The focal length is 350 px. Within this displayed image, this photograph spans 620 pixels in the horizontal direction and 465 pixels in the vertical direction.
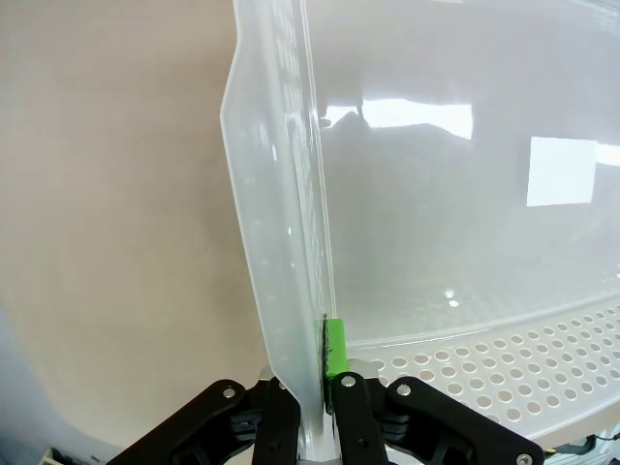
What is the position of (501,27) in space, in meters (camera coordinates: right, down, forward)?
(0.093, -0.102, 0.130)

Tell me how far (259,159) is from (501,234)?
0.494 feet

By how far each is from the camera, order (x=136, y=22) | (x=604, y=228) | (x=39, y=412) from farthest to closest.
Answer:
(x=39, y=412), (x=604, y=228), (x=136, y=22)

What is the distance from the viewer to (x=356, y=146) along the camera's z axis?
0.520ft

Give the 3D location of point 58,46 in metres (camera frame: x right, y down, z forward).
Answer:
(-0.142, -0.107, 0.140)

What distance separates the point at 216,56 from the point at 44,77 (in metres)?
0.112

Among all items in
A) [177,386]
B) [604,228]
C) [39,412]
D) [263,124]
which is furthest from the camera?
[39,412]

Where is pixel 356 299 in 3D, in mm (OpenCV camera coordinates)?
(26, 35, 192)

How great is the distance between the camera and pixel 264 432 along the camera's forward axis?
80 millimetres

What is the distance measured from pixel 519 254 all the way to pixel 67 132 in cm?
26.8

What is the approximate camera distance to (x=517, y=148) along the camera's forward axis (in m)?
0.153

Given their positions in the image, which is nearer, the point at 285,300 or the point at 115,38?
the point at 285,300

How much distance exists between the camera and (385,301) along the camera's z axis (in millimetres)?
192

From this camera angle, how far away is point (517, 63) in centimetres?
13.6

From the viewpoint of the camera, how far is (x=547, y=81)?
138mm

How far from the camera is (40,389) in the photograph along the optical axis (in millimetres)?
253

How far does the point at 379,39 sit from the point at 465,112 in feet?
0.175

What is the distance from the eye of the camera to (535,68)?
136 mm

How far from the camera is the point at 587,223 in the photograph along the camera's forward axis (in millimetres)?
166

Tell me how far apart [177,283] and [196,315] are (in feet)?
0.075

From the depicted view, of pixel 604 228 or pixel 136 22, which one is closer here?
pixel 136 22

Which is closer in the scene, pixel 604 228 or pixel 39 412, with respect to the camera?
pixel 604 228

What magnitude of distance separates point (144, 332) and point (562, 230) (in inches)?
10.57
